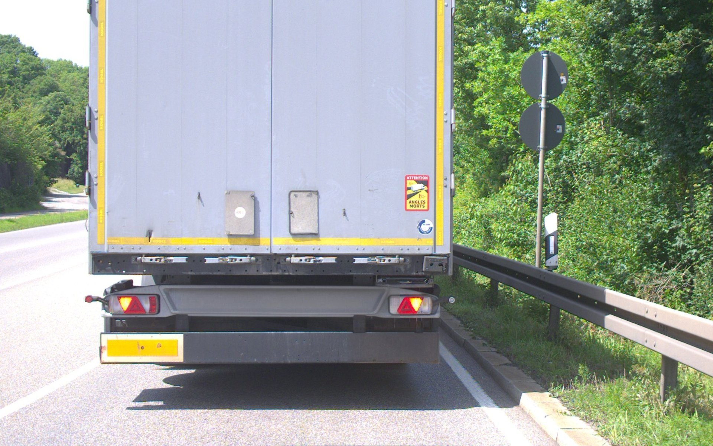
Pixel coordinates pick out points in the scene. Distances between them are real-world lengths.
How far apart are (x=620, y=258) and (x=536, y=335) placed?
425 centimetres

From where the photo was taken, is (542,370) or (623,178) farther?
(623,178)

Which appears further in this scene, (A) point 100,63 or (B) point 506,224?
(B) point 506,224

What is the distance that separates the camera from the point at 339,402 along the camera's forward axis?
942 centimetres

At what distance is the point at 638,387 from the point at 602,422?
1350 millimetres

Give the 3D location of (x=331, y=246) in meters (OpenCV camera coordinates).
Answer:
(-0.16, 0.19, 8.81)

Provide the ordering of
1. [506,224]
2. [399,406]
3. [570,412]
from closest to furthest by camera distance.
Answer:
[570,412], [399,406], [506,224]

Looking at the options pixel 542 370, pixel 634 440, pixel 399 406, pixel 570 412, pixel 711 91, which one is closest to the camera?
pixel 634 440

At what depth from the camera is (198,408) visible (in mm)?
9202

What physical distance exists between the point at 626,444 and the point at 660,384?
2.92m

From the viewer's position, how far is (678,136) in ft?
59.8

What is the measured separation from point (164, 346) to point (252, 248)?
0.94 meters

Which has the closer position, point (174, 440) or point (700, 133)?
point (174, 440)

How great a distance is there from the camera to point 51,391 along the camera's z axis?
9.88 meters

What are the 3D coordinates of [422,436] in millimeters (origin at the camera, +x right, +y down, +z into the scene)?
(448, 1420, 8333)

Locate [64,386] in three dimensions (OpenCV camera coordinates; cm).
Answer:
(-233, 134, 1024)

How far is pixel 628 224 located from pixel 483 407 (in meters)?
7.98

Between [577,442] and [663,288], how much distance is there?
888 centimetres

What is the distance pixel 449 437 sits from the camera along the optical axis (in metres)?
8.30

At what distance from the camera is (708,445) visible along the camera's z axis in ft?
21.3

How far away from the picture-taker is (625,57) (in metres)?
19.3

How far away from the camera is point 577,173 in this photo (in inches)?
905

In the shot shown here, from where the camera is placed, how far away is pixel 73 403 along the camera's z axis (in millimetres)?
9248
